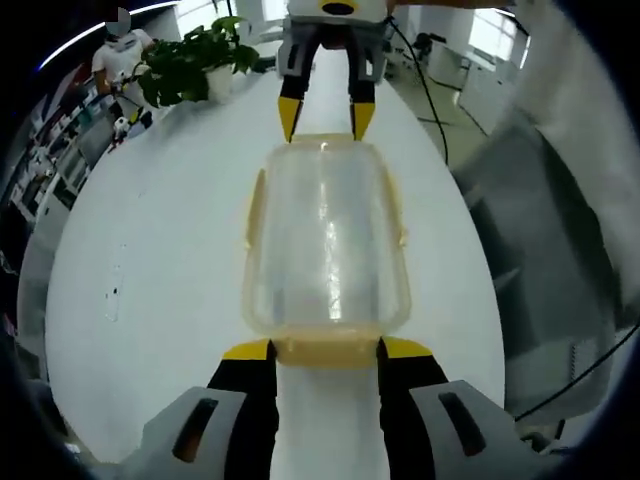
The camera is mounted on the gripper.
- At what distance from the camera does the point at (x=240, y=398) appear? I need it in centimetres.
= 5.4
- At what distance from the camera does the point at (x=434, y=275) appear? I need it in centimetres.
= 23.4
- At what distance from the camera does the point at (x=286, y=252) appear? I need it in centimetres.
= 20.0
- At what distance from the camera does the point at (x=462, y=338) appear? I need it in centimetres.
= 19.5
